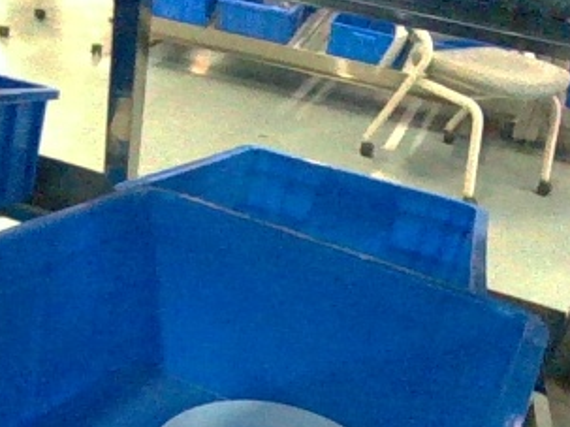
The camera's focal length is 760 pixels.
Question: What depth does the camera see the point at 138,254 at? [cm] No need to be exact.
Answer: 61

Question: What's the camera depth reading for the point at 72,247? [cm] No need to be exact.
Answer: 53

Question: Find out if the point at 569,316 is farther than 200 cm from the camera
Answer: No

